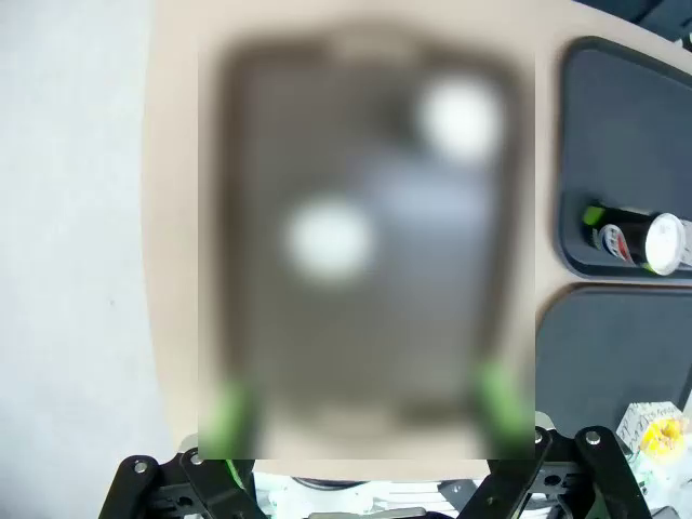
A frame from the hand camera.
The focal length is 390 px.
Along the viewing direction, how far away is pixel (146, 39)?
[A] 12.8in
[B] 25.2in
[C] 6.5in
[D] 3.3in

[A]

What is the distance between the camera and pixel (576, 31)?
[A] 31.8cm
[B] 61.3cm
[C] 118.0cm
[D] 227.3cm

[A]

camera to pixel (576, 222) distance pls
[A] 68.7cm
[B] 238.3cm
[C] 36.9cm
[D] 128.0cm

[C]

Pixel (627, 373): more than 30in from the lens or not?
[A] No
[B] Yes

[A]

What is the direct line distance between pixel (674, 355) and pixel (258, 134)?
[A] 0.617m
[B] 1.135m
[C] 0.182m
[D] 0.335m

[A]

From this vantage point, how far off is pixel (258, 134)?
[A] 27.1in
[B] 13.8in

[B]

